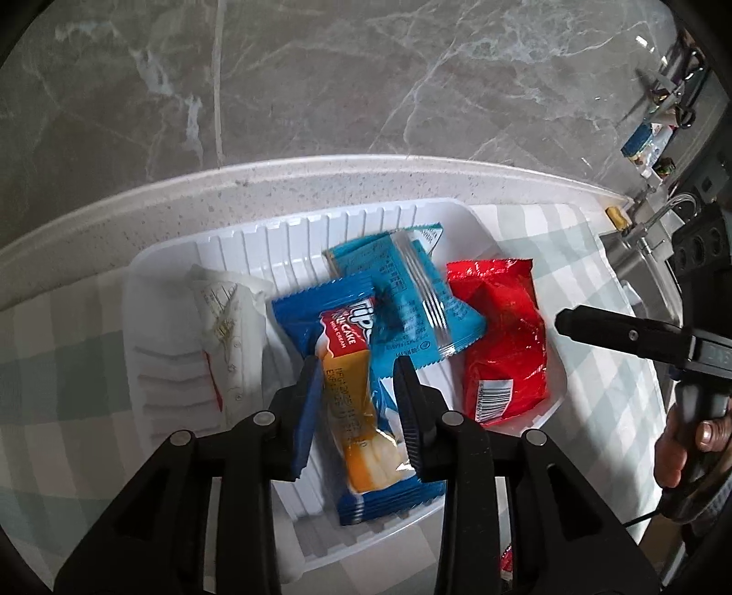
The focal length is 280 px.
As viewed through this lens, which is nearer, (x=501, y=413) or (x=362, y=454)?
(x=362, y=454)

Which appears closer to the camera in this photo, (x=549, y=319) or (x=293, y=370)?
(x=293, y=370)

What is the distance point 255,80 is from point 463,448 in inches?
7.64

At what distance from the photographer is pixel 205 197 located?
162mm

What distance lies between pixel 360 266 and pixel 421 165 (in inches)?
4.48

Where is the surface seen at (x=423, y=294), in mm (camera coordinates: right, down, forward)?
(40, 1, 173)

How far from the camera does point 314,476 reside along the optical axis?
0.148m

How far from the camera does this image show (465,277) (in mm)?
200

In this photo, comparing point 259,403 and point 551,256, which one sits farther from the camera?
point 551,256

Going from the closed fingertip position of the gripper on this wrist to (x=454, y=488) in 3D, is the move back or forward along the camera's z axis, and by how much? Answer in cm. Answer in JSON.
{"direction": "back", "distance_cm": 8.0}

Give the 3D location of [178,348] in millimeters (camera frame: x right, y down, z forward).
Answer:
(-125, 37, 162)

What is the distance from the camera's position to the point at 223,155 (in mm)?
156

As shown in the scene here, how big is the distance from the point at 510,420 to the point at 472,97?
268 millimetres

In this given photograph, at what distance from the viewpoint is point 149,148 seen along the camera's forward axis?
0.120 meters

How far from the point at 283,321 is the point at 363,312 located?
0.051m

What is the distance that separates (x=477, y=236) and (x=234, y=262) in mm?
225

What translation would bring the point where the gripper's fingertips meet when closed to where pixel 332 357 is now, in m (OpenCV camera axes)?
(-0.015, 0.001, 0.023)

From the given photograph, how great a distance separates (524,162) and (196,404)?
428 mm

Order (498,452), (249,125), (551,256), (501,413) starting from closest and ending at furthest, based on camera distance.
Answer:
(498,452) → (249,125) → (501,413) → (551,256)

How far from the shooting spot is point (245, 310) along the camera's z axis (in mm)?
153

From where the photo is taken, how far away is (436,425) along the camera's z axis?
2.89 inches

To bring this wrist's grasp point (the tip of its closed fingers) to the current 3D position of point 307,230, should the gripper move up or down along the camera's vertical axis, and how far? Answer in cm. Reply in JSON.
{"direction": "up", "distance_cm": 8.3}

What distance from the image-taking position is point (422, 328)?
0.557 feet

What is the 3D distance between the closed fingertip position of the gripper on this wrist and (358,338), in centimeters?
3.1

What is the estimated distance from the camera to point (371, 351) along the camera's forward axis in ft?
0.538

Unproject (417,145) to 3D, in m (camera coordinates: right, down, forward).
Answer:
(0.051, -0.130, 0.219)

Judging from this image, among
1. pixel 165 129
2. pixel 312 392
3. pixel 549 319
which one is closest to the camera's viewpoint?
pixel 312 392
